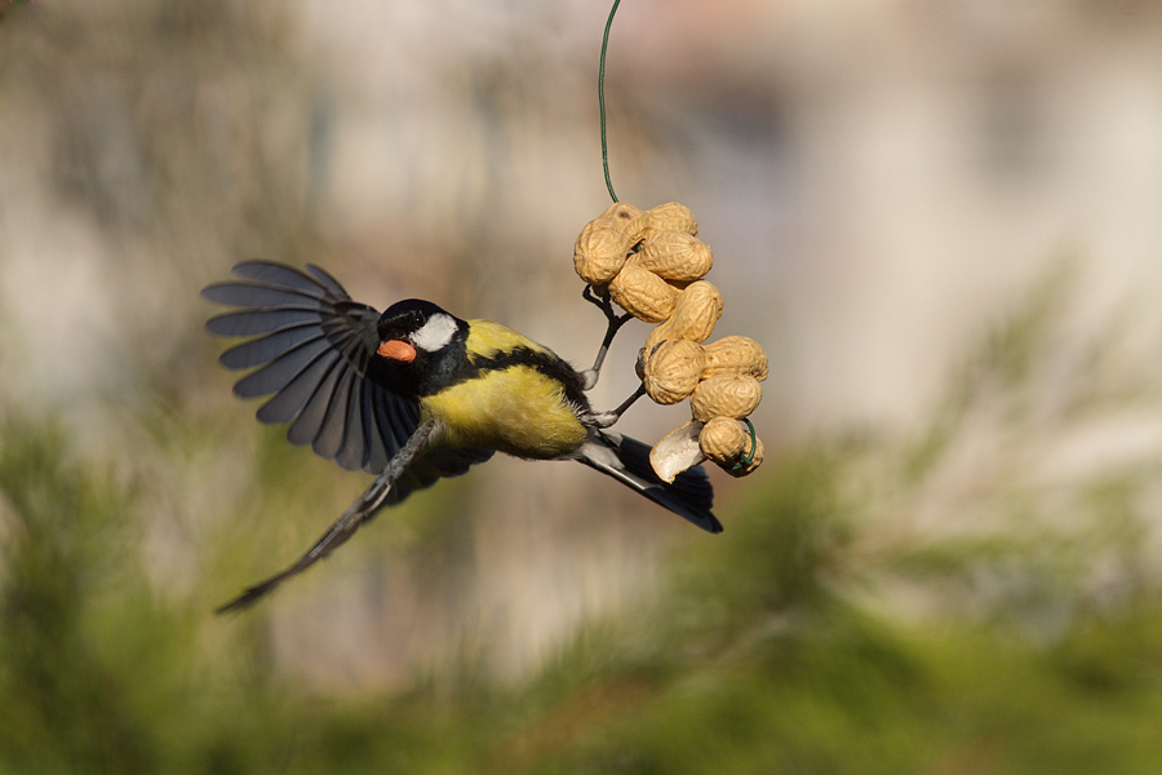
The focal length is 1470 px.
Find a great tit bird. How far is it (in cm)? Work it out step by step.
Location: (418, 397)
Edges: (209, 327), (705, 474)
Size in pixels = sqrt((705 - 209)**2 + (474 - 327)**2) = 517 px
Physical size ~ 18.6 cm
Depth = focal length * physical size / size in pixels = 1470 * 18.6 / 517 = 52.9 cm
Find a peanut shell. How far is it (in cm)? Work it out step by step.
Location: (691, 315)
Edges: (647, 350), (718, 292)
Size in pixels = sqrt((718 - 647)**2 + (350 - 292)**2) = 92 px
Physical size ~ 2.8 cm
Depth = focal length * physical size / size in pixels = 1470 * 2.8 / 92 = 44.7 cm
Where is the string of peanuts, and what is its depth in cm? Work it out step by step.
Location: (684, 320)
Edges: (622, 202), (741, 475)
Size in pixels = sqrt((741 - 622)**2 + (475 - 202)**2) = 298 px
Physical size ~ 9.2 cm
Depth = focal length * physical size / size in pixels = 1470 * 9.2 / 298 = 45.4 cm
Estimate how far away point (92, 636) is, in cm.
52.7
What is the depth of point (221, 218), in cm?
64.0
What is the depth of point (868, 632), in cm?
52.3
